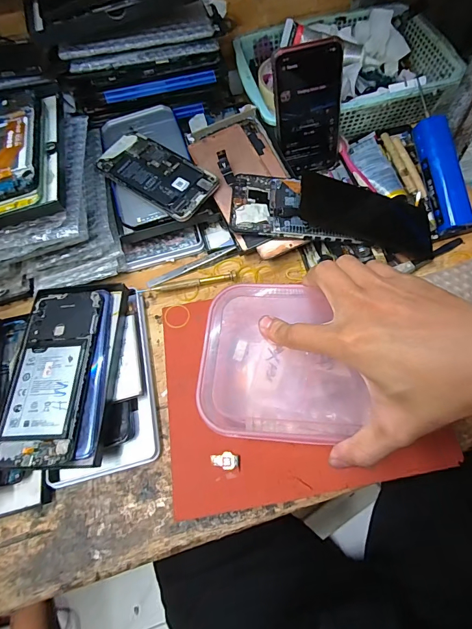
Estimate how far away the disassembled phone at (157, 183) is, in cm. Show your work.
Edges: (110, 146), (203, 204)
Physical span across the line of sight ≈ 12.7 cm
Span in the image = sqrt((203 - 110)^2 + (204 - 146)^2) = 110 px
Focal length ≈ 360 px
Distance from the camera = focal length * physical span / span in the image = 360 * 12.7 / 110 = 41.6 cm
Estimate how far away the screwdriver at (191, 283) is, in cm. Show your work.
Edges: (146, 289), (237, 274)
Physical span across the line of sight ≈ 10.5 cm
Span in the image = sqrt((237 - 146)^2 + (289 - 274)^2) = 92 px
Distance from the camera = focal length * physical span / span in the image = 360 * 10.5 / 92 = 41.1 cm
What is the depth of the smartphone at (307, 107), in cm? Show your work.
Edges: (308, 42), (308, 171)
Physical span across the line of sight ≈ 15.2 cm
Span in the image = 171 - 42 = 129 px
Distance from the camera = focal length * physical span / span in the image = 360 * 15.2 / 129 = 42.4 cm
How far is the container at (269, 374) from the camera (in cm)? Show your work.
Edges: (197, 389), (368, 390)
Physical span across the line of sight ≈ 15.4 cm
Span in the image = sqrt((368 - 197)^2 + (390 - 389)^2) = 171 px
Distance from the camera = focal length * physical span / span in the image = 360 * 15.4 / 171 = 32.4 cm
